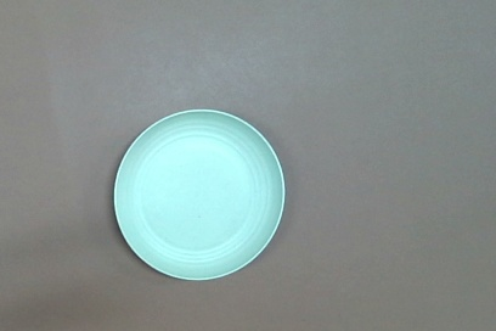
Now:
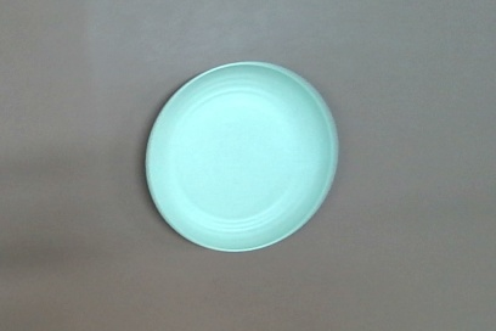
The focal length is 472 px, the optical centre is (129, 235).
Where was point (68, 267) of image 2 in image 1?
[56, 309]
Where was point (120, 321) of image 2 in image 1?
out of view
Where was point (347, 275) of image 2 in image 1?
[317, 293]
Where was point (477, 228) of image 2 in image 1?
[433, 236]
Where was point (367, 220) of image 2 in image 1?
[328, 239]
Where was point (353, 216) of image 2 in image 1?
[313, 236]
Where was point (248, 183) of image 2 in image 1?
[211, 215]
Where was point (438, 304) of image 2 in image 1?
[411, 313]
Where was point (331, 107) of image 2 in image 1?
[276, 141]
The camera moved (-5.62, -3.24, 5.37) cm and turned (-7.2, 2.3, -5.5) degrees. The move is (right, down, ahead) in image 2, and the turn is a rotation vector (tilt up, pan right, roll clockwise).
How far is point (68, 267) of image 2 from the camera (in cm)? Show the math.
In image 1: (56, 309)
Lens distortion: small
Corrected for the turn = (56, 309) rotated by (7.2, -2.3, 5.5) degrees = (33, 241)
Shift in x = 33 − 68 = -35 px
Pixels from centre = 33 − 129 = -96 px
Depth = (focal length × move right − pixels from centre × move ahead) / shift = (472 × (-5.62) − (-96) × 5.37) / (-35) = (-2652.64 − (-515.52)) / (-35) = -2137.12 / (-35) = 61.1 cm
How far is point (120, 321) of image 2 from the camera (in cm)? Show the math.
In image 1: out of view, so can't triangulate
Depth by eye ≈ 64.5 cm
